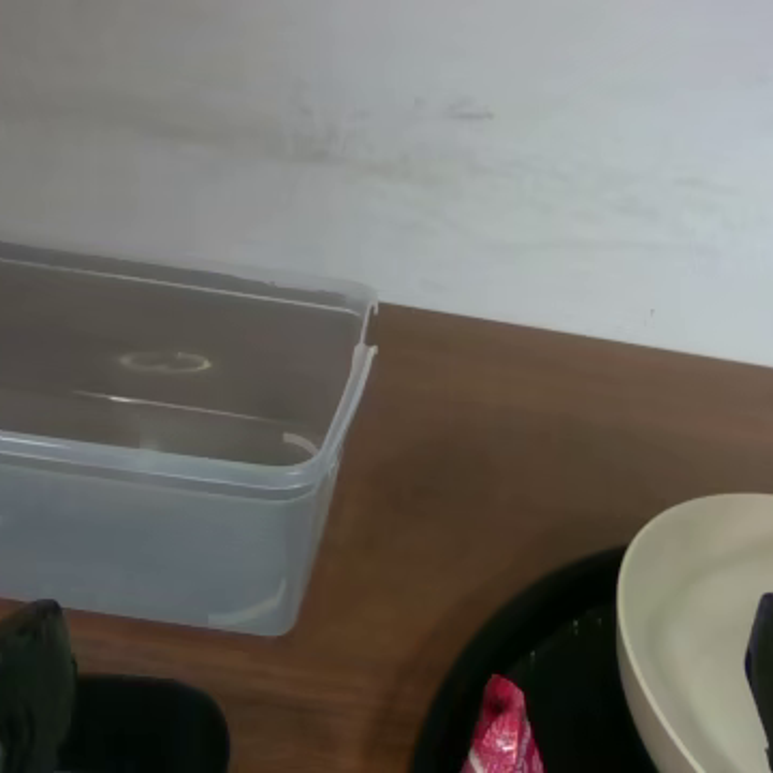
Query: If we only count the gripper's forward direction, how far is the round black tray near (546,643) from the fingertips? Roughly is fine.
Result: The round black tray near (546,643) is 0.16m ahead.
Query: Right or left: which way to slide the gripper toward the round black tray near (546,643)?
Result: Confirmed: right.
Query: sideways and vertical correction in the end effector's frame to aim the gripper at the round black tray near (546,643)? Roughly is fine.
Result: You'd move 0.06m to the right and 0.17m down.
